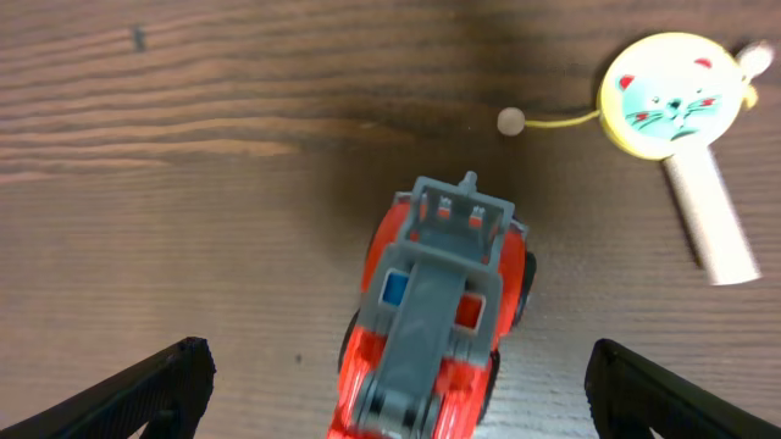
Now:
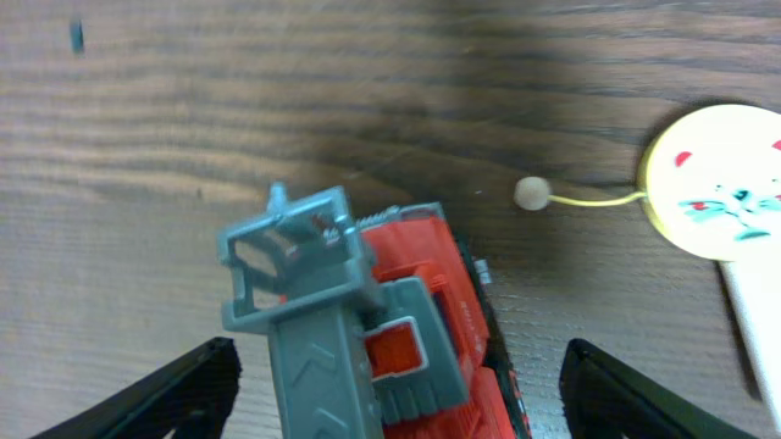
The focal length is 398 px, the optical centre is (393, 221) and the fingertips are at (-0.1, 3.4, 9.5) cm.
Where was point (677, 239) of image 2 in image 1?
[627, 145]
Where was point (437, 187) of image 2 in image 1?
[437, 127]
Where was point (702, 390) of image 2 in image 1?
[657, 266]
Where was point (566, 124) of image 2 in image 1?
[535, 66]
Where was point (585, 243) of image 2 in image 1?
[555, 158]
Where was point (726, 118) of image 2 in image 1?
[660, 45]
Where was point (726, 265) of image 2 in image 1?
[668, 160]
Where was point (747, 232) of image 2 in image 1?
[679, 132]
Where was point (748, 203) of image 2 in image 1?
[680, 109]
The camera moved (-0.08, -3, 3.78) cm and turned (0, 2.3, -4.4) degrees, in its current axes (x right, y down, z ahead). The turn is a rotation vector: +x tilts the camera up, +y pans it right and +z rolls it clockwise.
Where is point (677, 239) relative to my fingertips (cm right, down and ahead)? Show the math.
Same point in image 1: (627, 145)
Lens distortion: small
With the camera's turn undone = (627, 145) rotated by (0, -2.3, 4.4) degrees = (611, 164)
Parallax in y = 164 − 239 = -75 px
Pixels from centre = 164 − 221 = -57 px
Depth = (focal length × move down − pixels from centre × move ahead) / parallax = (398 × (-3) − (-57) × 3.78) / (-75) = (-1194 − (-215.46)) / (-75) = -978.54 / (-75) = 13.0 cm
Right of the camera = (x − centre x) × depth / focal length = (677 − 393) × 13.0 / 398 = 9.3 cm
Down from the camera = (y − centre y) × depth / focal length = (239 − 221) × 13.0 / 398 = 0.6 cm
Offset = (right, down, depth) − fingertips = (9.3, 0.6, 13.0) − (-0.1, 3.4, 9.5) = (9.4, -2.8, 3.5) cm
Between the fingers? no
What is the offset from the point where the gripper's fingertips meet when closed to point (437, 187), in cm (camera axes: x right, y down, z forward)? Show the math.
Same point in image 1: (437, 127)
Lens distortion: small
With the camera's turn undone = (437, 127) rotated by (0, -2.3, 4.4) degrees = (428, 130)
Parallax in y = 130 − 187 = -57 px
Pixels from centre = 130 − 221 = -91 px
Depth = (focal length × move down − pixels from centre × move ahead) / parallax = (398 × (-3) − (-91) × 3.78) / (-57) = (-1194 − (-343.98)) / (-57) = -850.02 / (-57) = 14.9 cm
Right of the camera = (x − centre x) × depth / focal length = (437 − 393) × 14.9 / 398 = 1.6 cm
Down from the camera = (y − centre y) × depth / focal length = (187 − 221) × 14.9 / 398 = -1.3 cm
Offset = (right, down, depth) − fingertips = (1.6, -1.3, 14.9) − (-0.1, 3.4, 9.5) = (1.7, -4.7, 5.4) cm
Between the fingers? no
